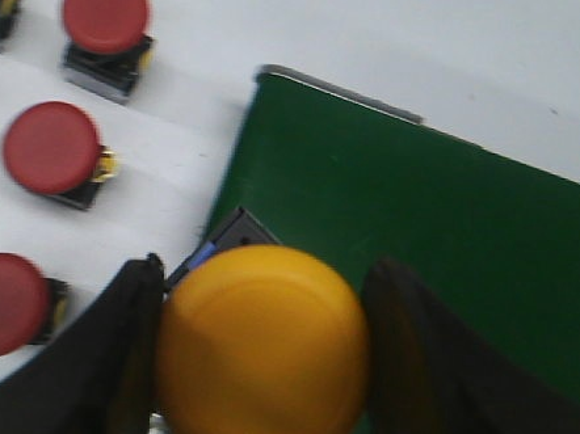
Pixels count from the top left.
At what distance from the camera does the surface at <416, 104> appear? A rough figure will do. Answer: That's 38cm.
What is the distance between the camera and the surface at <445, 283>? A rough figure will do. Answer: Roughly 29cm from the viewpoint.
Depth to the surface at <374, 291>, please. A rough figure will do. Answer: It's roughly 12cm from the lens.
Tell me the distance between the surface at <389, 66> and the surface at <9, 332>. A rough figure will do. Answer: Looks like 25cm.
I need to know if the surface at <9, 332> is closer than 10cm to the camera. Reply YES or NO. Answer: NO.
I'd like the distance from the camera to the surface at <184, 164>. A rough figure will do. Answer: Its depth is about 34cm.
